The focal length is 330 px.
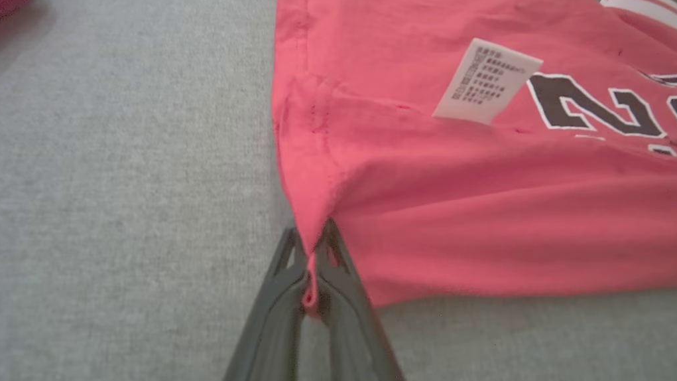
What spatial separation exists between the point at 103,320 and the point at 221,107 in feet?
0.334

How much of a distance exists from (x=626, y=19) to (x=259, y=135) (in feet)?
0.909

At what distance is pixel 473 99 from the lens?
0.139 metres

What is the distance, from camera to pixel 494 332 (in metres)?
0.119

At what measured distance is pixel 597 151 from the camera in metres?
0.159

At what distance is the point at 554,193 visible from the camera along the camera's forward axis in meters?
0.141

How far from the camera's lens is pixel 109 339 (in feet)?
0.312

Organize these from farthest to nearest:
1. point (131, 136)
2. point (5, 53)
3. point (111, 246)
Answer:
point (5, 53) → point (131, 136) → point (111, 246)

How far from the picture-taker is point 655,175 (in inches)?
6.17

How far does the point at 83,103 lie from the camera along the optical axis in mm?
142

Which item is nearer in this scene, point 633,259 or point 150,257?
point 150,257

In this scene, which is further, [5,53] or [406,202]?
[5,53]

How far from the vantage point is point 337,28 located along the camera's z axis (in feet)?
0.599

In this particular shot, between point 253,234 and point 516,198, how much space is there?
0.106m

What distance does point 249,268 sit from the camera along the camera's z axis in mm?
114

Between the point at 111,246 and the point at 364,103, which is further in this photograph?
the point at 364,103

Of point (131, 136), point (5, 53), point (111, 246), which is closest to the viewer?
point (111, 246)

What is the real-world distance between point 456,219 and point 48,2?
280 mm

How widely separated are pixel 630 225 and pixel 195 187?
0.602 feet

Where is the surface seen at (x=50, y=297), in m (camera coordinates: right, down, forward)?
(-0.096, 0.036, 0.097)

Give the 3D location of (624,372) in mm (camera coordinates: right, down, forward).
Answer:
(106, 68, 122)

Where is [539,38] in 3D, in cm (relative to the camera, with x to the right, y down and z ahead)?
(13.1, -9.9, 22.1)

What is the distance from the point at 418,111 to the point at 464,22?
10.5 cm
